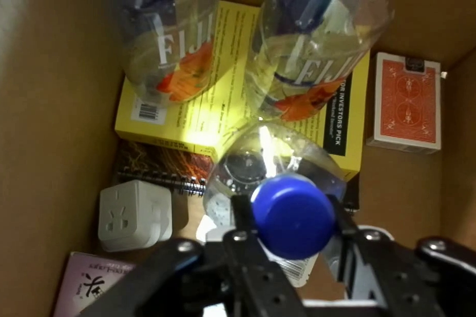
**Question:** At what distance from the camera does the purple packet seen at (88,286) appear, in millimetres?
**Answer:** 257 mm

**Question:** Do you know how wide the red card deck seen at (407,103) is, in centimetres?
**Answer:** 6.4 cm

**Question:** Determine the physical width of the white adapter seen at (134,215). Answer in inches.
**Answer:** 2.2 in

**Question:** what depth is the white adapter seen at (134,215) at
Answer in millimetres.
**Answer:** 272 mm

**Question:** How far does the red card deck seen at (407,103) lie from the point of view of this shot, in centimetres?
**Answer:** 34.8 cm

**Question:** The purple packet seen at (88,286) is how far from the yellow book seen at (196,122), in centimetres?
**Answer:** 14.9 cm

